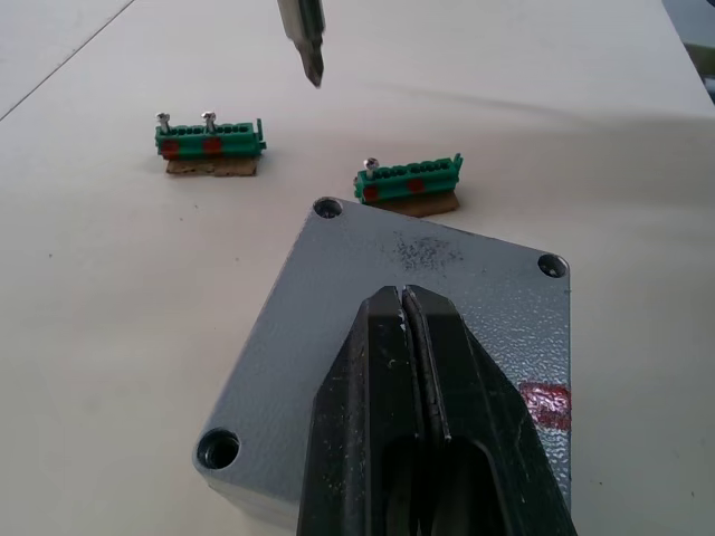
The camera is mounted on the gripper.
Operator: Between the lid near (335, 325) and point (169, 176), what's the distance? Roughly is fine.
Robot: The distance is about 6 inches.
Operator: Tell me how far into the scene the lid near (335, 325) sits, measured from the camera. Roughly is fine.
Robot: Depth: 4 inches.
Operator: Along the viewing direction, how far away is point (295, 314)? Roughly is fine.
Robot: Roughly 4 inches.
Operator: Tell me the distance from the camera to point (237, 436). Roughly is fine.
Robot: Estimated at 3 inches.
